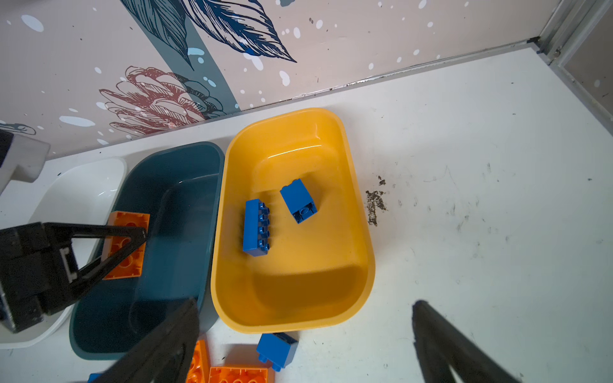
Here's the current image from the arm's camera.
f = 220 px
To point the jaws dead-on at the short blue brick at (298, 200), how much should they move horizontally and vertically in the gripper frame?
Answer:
Shift 5 mm to the left and 47 mm down.
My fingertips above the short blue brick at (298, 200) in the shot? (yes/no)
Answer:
No.
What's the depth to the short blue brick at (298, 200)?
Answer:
269 mm.
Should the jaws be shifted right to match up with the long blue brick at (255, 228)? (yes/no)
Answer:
No.
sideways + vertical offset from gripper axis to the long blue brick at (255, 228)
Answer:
The alignment correction needed for the long blue brick at (255, 228) in the gripper's own frame is 59 mm to the left and 75 mm down.
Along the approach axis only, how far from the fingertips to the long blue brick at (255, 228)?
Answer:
Roughly 157 mm ahead of the tips.
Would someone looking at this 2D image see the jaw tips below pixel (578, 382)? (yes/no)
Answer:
No.
